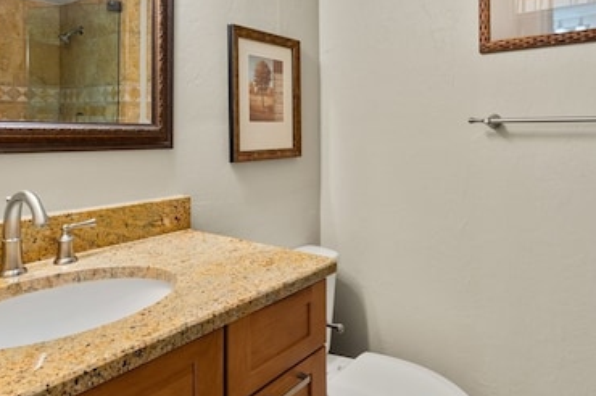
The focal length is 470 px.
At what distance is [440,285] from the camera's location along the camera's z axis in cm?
181

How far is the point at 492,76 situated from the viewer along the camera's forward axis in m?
1.59

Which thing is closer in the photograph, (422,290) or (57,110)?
(57,110)

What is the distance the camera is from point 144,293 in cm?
115

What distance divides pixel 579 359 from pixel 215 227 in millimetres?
1260

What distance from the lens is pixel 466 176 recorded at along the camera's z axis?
1693 millimetres

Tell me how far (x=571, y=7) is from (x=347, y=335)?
153 cm

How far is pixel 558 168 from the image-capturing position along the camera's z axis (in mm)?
1504

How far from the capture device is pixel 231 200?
5.58ft

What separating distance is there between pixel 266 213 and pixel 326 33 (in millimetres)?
833

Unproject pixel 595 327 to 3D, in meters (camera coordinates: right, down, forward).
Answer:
(0.94, 0.40, 1.50)

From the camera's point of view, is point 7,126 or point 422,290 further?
point 422,290

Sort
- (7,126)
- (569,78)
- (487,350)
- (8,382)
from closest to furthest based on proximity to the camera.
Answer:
(8,382) < (7,126) < (569,78) < (487,350)

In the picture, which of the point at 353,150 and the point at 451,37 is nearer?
the point at 451,37

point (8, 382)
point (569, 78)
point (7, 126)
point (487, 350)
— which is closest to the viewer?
point (8, 382)

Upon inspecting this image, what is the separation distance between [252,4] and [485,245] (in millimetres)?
1221

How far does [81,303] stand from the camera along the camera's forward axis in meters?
1.12

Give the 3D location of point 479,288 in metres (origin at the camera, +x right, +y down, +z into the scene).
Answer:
(0.65, 0.32, 1.72)

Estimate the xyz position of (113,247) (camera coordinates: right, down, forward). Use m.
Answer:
(-0.49, 0.13, 1.31)

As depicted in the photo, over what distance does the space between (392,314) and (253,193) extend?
75cm

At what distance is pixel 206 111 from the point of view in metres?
1.57

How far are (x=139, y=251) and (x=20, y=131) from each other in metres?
0.41

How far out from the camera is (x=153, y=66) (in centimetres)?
137
